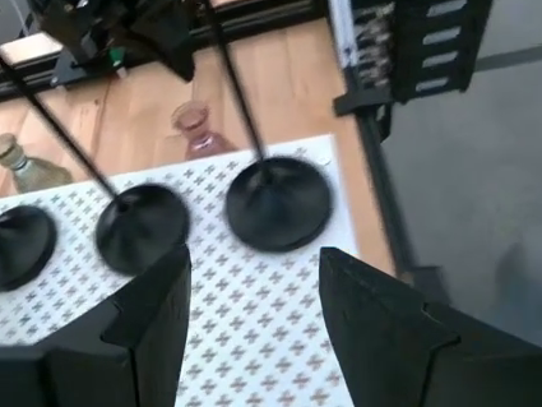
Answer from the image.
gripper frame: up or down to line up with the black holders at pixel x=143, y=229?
Go down.
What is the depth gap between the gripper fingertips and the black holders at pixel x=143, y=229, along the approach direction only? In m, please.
Close to 0.148m.
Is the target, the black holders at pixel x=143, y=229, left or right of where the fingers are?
Left, no doubt.
